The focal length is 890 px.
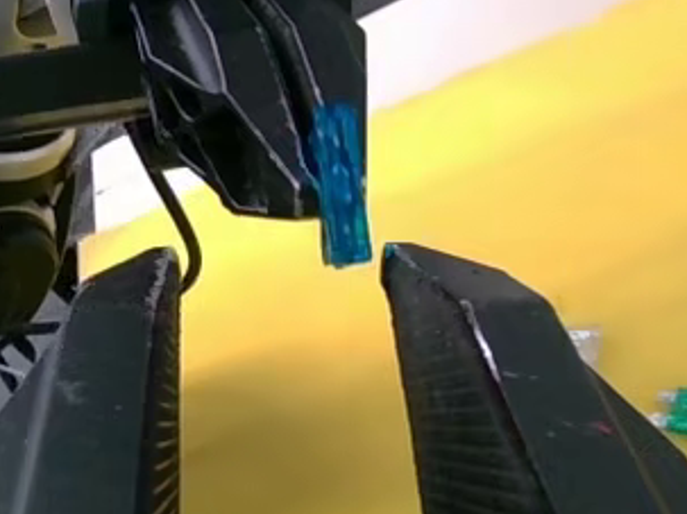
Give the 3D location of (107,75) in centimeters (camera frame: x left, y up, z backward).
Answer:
(4.5, 3.5, -16.3)

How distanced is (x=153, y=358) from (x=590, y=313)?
1.040 feet

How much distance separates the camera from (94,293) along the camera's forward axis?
7.9cm

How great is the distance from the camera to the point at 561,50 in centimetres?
50.1

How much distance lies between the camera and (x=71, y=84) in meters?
0.161

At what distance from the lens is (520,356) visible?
7.4 centimetres

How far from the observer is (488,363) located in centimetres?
7.3

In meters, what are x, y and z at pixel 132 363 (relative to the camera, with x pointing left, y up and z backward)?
(0.017, -0.008, -0.069)

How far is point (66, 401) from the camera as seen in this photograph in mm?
65

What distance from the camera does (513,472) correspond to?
0.219 feet

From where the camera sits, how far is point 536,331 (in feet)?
0.254

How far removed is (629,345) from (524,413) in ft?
0.979

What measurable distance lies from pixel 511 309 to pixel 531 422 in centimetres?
1.3

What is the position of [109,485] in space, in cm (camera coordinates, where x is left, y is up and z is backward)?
(1.6, -1.6, -6.0)

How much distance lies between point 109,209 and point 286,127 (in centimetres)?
46.8

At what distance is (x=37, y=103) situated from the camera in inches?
6.47
